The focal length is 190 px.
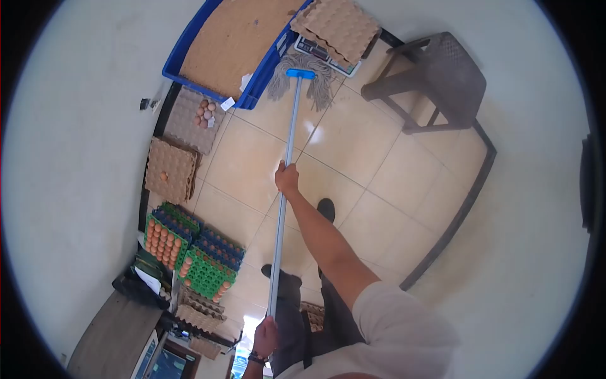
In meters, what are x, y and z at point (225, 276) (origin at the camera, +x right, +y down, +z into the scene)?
(-0.361, 0.466, 0.850)

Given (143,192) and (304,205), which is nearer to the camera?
(304,205)

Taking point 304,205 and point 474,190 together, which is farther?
point 474,190

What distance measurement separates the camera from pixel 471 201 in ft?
2.990

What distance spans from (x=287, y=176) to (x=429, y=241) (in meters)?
1.239

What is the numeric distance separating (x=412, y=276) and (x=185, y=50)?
6.580 feet

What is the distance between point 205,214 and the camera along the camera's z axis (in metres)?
1.073

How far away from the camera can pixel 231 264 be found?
36.74 inches

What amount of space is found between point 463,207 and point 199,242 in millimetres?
1742

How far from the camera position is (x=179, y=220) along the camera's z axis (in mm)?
967

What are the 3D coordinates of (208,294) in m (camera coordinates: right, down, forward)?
(-0.519, 0.646, 0.915)

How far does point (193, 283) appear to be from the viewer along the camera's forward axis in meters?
0.875

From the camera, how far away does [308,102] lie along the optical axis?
2.876 feet

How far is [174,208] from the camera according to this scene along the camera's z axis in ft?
3.213

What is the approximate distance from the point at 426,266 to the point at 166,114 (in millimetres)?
1949

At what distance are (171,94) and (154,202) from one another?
687 mm

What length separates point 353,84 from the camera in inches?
33.56

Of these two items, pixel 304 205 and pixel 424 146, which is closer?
pixel 304 205

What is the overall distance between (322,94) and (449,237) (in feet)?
4.186

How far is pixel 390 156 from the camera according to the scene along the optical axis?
96.7 centimetres

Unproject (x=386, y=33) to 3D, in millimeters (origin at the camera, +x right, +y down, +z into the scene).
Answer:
(475, -800, 719)
